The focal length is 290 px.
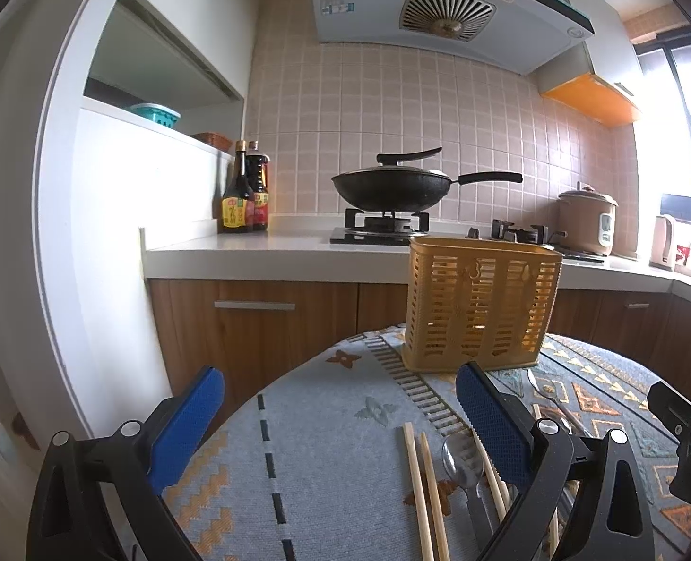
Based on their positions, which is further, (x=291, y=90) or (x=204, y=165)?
(x=291, y=90)

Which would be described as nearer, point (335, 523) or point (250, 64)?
point (335, 523)

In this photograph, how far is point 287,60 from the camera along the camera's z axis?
85.1 cm

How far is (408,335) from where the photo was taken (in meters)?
0.33

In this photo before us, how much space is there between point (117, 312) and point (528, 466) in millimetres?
521

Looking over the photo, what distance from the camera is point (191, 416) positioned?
7.9cm

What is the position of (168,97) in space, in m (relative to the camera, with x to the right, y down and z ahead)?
(-0.605, -0.637, 0.712)

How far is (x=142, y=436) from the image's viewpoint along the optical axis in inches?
2.25

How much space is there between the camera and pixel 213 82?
0.69 m

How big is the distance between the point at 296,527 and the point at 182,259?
437 mm

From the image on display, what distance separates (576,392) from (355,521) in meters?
0.28

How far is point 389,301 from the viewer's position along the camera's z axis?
1.535 ft

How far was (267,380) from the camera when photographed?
19.95 inches

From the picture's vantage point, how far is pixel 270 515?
0.14m

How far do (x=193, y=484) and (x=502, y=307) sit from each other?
13.04 inches

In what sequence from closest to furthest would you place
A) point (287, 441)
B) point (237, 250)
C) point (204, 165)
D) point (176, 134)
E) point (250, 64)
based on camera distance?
point (287, 441), point (237, 250), point (176, 134), point (204, 165), point (250, 64)

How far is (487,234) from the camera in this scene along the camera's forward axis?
976mm

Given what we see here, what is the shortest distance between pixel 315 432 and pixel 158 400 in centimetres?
44.3

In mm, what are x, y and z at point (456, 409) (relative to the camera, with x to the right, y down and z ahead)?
(106, 122, 243)

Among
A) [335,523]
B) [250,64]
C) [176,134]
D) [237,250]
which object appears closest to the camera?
[335,523]

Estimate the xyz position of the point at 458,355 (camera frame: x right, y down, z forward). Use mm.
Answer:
(126, 84, 300)

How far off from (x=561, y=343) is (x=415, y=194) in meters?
0.44

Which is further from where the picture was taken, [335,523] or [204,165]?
[204,165]
